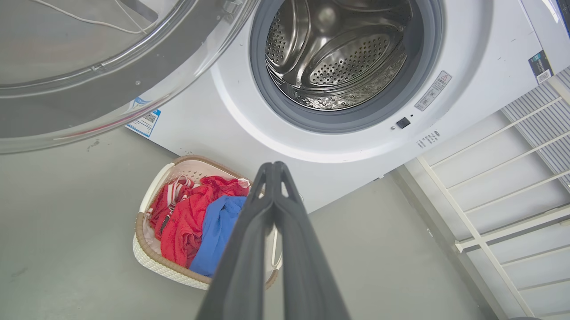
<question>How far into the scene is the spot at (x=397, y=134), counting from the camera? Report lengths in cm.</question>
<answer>50.6 centimetres.</answer>
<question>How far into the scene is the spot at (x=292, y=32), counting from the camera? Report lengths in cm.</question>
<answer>72.5 centimetres.</answer>
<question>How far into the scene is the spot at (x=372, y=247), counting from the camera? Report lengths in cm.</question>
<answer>102.8 centimetres.</answer>
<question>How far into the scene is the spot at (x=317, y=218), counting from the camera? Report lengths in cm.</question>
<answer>89.4 centimetres.</answer>
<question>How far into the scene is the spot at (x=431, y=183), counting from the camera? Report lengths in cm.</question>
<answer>181.1 centimetres.</answer>
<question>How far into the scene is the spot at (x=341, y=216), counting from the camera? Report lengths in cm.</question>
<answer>100.8 centimetres.</answer>
